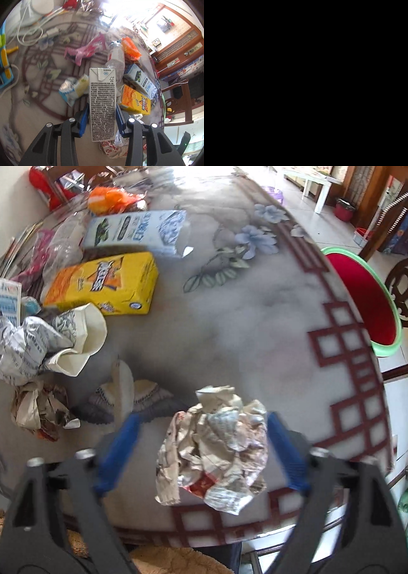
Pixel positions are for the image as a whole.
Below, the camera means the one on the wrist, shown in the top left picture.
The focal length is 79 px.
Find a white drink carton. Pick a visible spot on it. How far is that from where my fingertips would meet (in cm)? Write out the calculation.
Where the fingertips would meet: pixel (101, 106), depth ≈ 13.1 cm
White drink carton: pixel (102, 89), depth ≈ 10.5 cm
Forward = object depth − fingertip depth = 10.5 − 13.1 = -2.6 cm
Right of the fingertips ≈ 0.0 cm
Down from the fingertips ≈ -3.0 cm
Distance = √(forward² + right² + down²) = √((-2.6)² + 0.0² + (-3.0)²) = 4.0 cm
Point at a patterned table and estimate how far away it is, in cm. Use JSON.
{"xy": [42, 99], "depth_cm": 14.1}
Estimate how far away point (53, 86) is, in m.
0.164
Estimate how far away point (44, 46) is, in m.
0.179
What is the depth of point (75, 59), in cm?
15.6
